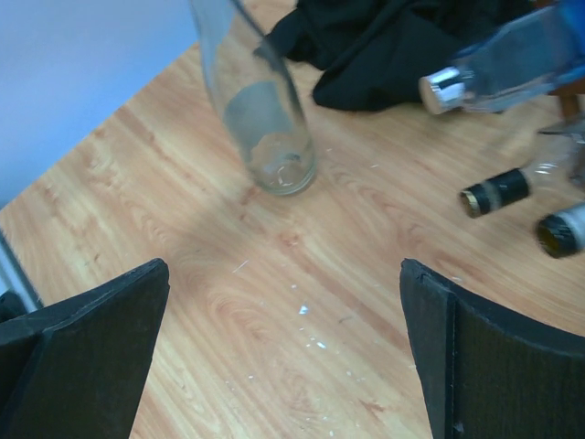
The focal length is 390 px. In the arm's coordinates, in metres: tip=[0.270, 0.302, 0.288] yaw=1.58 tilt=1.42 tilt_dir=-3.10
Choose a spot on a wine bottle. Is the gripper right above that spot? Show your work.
Wine bottle: at (572, 164)
Spot straight below the gripper: (357, 381)
Gap right in the image ≈ 0.198 m
Gap up in the image ≈ 0.143 m
Image right, in the arm's axes = (cos(yaw), sin(yaw)) = (cos(1.58), sin(1.58)) = (-0.009, 1.000)
Image up, in the arm's axes = (-sin(yaw), cos(yaw)) = (-1.000, -0.009)
Move = gap right · image right + gap up · image up = 0.198 · (-0.009, 1.000) + 0.143 · (-1.000, -0.009) = (-0.145, 0.197) m
Target = tip + move = (0.270, 0.302) + (-0.145, 0.197) = (0.125, 0.499) m
Distance to move = √((-0.145)² + 0.197²) = 0.245 m
Lined up (within 0.02 m)? 0.245 ≥ 0.02, so no
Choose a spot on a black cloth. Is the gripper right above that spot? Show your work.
Black cloth: at (378, 43)
Spot straight below the gripper: (357, 381)
Gap right in the image ≈ 0.065 m
Gap up in the image ≈ 0.384 m
Image right, in the arm's axes = (cos(yaw), sin(yaw)) = (cos(1.58), sin(1.58)) = (-0.009, 1.000)
Image up, in the arm's axes = (-sin(yaw), cos(yaw)) = (-1.000, -0.009)
Move = gap right · image right + gap up · image up = 0.065 · (-0.009, 1.000) + 0.384 · (-1.000, -0.009) = (-0.385, 0.062) m
Target = tip + move = (0.270, 0.302) + (-0.385, 0.062) = (-0.115, 0.364) m
Distance to move = √((-0.385)² + 0.062²) = 0.390 m
Lined up (within 0.02 m)? 0.390 ≥ 0.02, so no
